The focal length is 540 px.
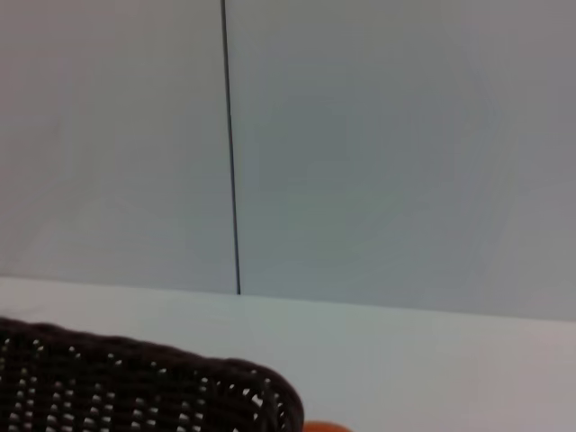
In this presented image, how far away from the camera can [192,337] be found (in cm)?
48.4

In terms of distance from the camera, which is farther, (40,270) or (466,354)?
(40,270)

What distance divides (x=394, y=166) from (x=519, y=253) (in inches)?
5.06

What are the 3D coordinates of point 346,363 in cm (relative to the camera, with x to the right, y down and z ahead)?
(4.2, 11.9, 44.6)

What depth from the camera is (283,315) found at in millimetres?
513

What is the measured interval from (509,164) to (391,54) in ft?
0.419

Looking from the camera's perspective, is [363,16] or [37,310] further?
[37,310]

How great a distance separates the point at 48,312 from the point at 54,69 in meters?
0.231

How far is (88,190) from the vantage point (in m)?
0.541

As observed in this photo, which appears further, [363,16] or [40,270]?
[40,270]

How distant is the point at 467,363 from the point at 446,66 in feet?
0.773

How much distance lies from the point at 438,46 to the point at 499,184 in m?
0.121

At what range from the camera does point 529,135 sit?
1.396 feet

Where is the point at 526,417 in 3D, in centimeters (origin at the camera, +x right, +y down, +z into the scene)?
(16.3, 14.0, 38.6)

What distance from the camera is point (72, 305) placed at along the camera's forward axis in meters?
0.542

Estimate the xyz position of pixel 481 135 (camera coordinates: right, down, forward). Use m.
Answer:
(0.148, -0.064, 0.431)

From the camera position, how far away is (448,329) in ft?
1.595

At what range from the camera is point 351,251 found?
1.623 ft

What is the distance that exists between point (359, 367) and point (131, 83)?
318 millimetres

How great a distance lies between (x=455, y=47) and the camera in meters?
0.411

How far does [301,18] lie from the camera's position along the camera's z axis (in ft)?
1.402
